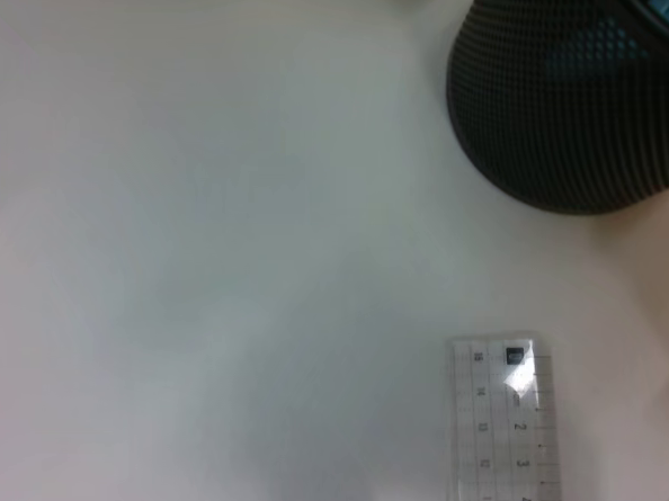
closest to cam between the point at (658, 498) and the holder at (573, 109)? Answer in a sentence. When the point at (658, 498) and the holder at (573, 109) are compared by distance to the camera, the closer is the holder at (573, 109).
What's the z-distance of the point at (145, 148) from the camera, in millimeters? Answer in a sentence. The depth of the point at (145, 148) is 204 mm.
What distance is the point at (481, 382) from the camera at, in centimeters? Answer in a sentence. The estimated depth of the point at (481, 382) from the camera is 19.7 cm.
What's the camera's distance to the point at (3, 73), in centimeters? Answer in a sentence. The distance from the camera to the point at (3, 73) is 20.6 cm.
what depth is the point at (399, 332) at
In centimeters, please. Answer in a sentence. The point at (399, 332) has a depth from the camera of 19.8 cm.
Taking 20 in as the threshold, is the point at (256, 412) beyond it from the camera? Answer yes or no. No
